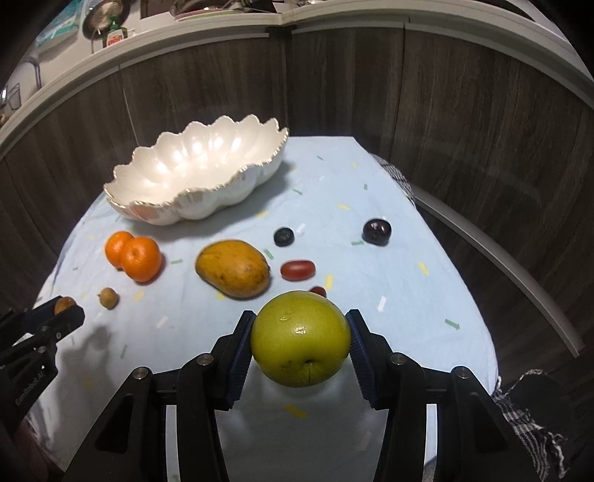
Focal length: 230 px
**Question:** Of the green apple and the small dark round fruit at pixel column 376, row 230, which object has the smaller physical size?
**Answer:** The small dark round fruit

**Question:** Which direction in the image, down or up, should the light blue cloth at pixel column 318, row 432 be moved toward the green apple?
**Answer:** Up

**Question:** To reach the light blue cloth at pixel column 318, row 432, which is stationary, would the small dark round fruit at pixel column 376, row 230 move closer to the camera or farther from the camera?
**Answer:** Closer

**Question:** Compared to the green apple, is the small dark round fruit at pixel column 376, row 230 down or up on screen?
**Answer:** Up

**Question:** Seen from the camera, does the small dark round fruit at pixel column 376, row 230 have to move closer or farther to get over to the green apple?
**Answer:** Closer

